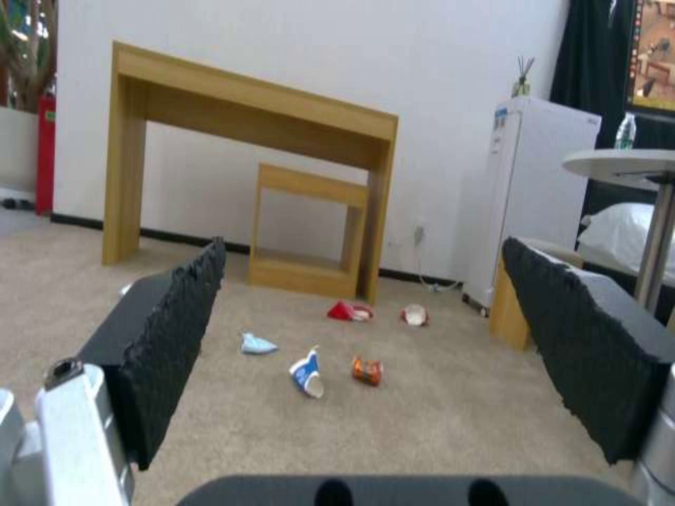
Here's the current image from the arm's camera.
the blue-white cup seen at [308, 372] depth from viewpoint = 978mm
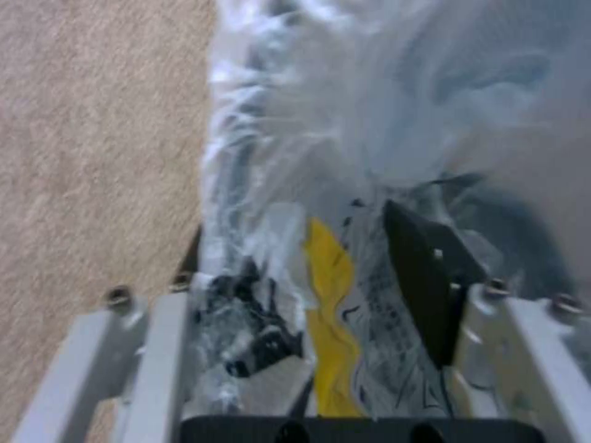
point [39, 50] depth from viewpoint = 366mm
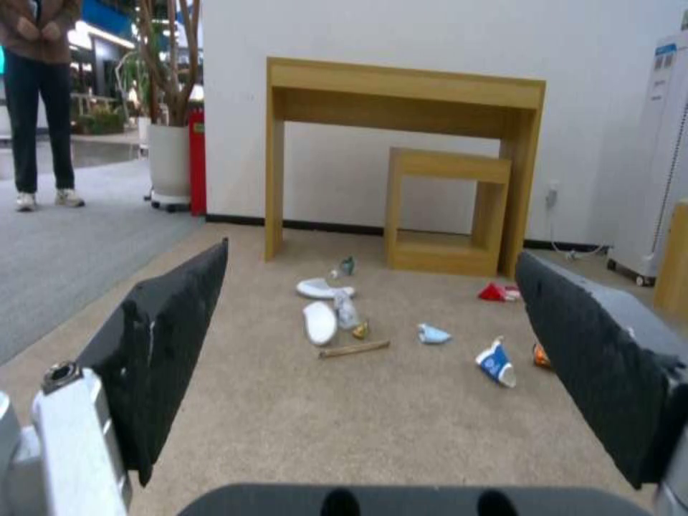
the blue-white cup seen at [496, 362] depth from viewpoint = 1058mm
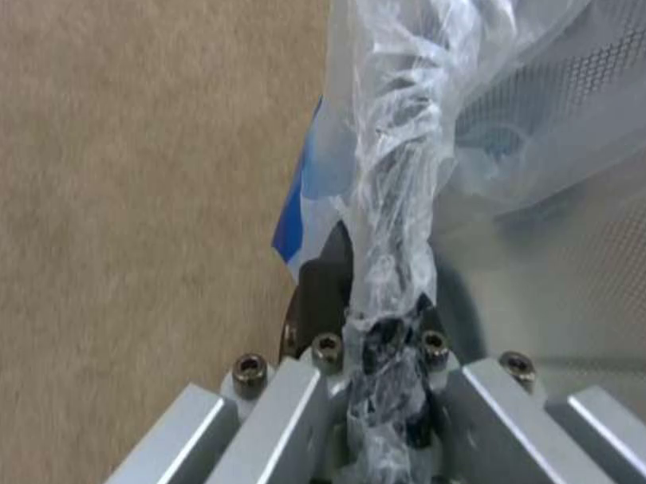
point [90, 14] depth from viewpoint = 467mm
